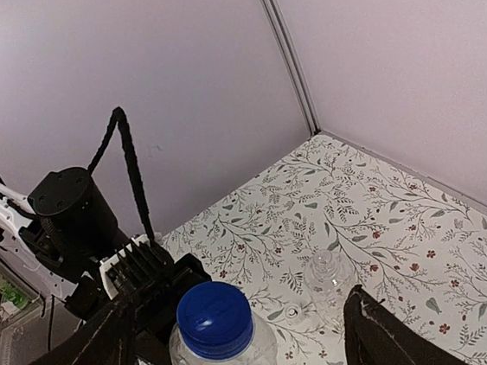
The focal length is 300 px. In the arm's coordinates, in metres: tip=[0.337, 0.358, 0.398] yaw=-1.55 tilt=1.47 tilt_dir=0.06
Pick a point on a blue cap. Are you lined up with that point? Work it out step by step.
Blue cap: pixel (214, 313)
Spot straight below the gripper: (250, 318)
Error right in the picture ~ -0.013 m
Error up in the picture ~ 0.003 m
Picture right, in the arm's axes = (cos(yaw), sin(yaw)) = (cos(-1.55), sin(-1.55)) = (0.021, -1.000)
Picture up, in the arm's axes = (-sin(yaw), cos(yaw)) = (1.000, 0.021)
Move = error right * picture right + error up * picture up = -0.013 * (0.021, -1.000) + 0.003 * (1.000, 0.021) = (0.003, 0.013) m
New position = tip + move = (0.337, 0.358) + (0.003, 0.013) = (0.340, 0.371) m
Length of the move = sqrt(0.003**2 + 0.013**2) = 0.013 m
Lined up (within 0.02 m)? 0.013 < 0.02, so yes
